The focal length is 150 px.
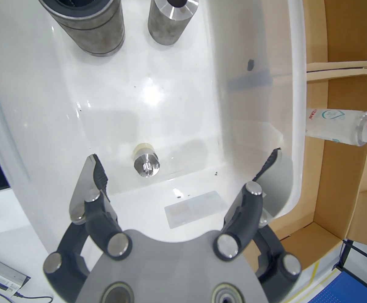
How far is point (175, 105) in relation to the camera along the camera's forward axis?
0.177 meters

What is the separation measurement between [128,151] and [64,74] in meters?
0.102

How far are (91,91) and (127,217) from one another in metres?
0.164

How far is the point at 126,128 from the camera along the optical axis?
16.7cm

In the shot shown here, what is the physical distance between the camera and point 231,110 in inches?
7.07

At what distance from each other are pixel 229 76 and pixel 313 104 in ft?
0.606

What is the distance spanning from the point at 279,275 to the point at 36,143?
22.0 cm

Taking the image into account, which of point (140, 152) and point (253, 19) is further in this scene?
point (140, 152)

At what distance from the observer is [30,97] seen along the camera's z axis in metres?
0.129

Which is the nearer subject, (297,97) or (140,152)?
(297,97)

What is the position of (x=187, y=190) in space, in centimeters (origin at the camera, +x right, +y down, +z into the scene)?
(0.5, 5.7, 21.5)

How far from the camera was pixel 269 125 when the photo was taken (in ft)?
0.439

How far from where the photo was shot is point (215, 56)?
0.565ft

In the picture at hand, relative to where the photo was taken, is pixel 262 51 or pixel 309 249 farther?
pixel 309 249

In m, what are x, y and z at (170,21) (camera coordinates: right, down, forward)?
(-0.011, -0.107, 0.111)

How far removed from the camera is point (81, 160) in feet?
0.530

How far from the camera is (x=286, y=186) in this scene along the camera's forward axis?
0.292ft
